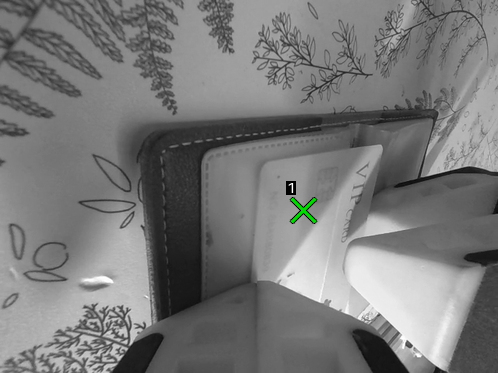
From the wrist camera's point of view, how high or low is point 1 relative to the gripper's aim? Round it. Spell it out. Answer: up two centimetres
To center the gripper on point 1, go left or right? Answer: right
